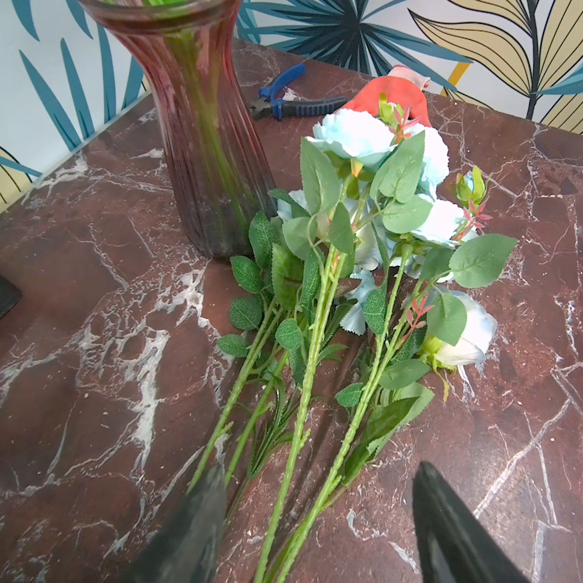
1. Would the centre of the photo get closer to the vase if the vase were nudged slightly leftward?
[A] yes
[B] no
[B] no
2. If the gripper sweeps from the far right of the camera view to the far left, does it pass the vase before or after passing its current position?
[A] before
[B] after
[B] after
